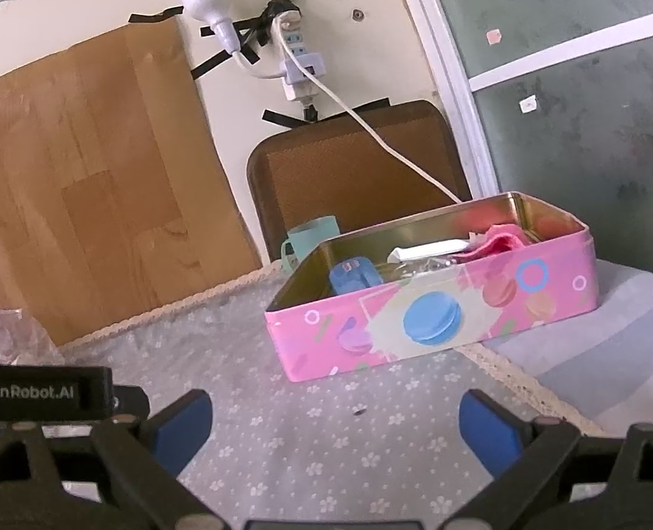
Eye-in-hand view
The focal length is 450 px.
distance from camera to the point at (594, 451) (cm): 7
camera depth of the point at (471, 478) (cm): 19
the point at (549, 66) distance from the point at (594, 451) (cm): 53
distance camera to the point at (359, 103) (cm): 67
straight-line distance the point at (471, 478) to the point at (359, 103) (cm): 60
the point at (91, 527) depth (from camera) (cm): 5
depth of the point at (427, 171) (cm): 67
